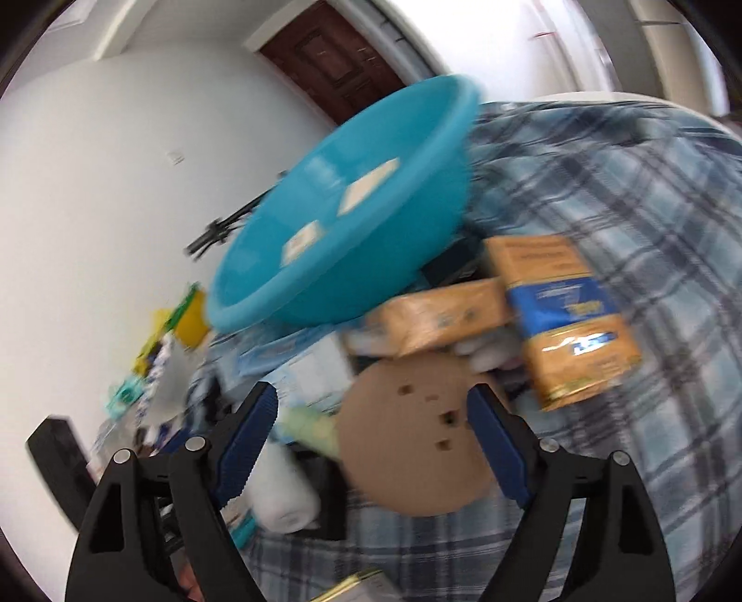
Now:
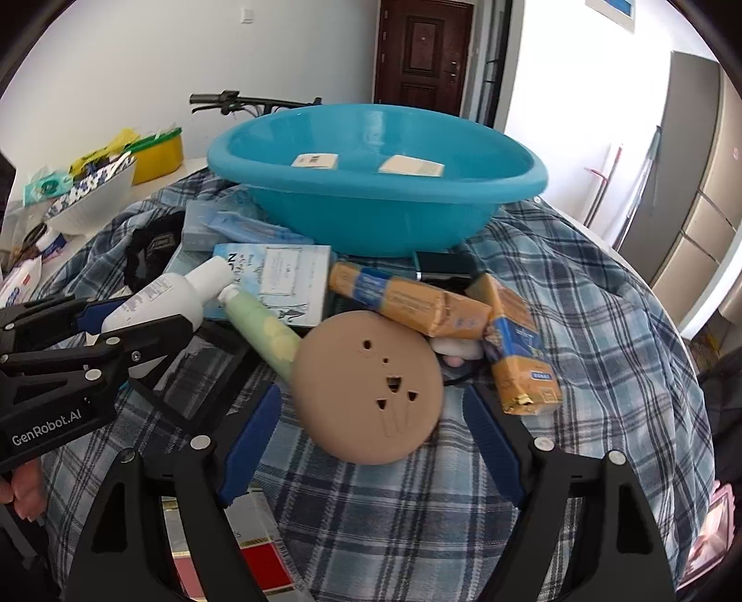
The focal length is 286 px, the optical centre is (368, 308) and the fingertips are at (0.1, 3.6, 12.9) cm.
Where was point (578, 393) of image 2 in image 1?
[673, 304]
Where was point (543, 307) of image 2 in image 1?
[579, 225]
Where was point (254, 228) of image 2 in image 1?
[277, 349]
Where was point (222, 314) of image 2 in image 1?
[289, 437]
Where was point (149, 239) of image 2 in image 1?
[214, 403]
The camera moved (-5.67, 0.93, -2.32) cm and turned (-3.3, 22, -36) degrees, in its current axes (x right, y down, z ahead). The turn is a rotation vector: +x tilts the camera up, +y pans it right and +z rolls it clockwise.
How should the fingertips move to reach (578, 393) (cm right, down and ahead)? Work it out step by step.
Match in image 1: (673, 304)
Lens distortion: too large to triangulate
Estimated depth ≈ 14.1 cm
Right of the camera ≈ 13.5 cm
Down from the camera ≈ 5.5 cm
From the fingertips = (right, down, depth) - fingertips = (13.5, 5.5, 14.1) - (0.1, 3.6, 12.9) = (13.4, 1.9, 1.2) cm
Is that point where the fingertips would close? no
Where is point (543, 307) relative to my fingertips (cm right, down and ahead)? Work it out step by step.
Match in image 1: (579, 225)
Lens distortion: too large to triangulate
Estimated depth ≈ 19.2 cm
Right of the camera ≈ 13.5 cm
Down from the camera ≈ -0.1 cm
From the fingertips = (right, down, depth) - fingertips = (13.5, -0.1, 19.2) - (0.1, 3.6, 12.9) = (13.4, -3.7, 6.3) cm
Is that point where the fingertips would close? no
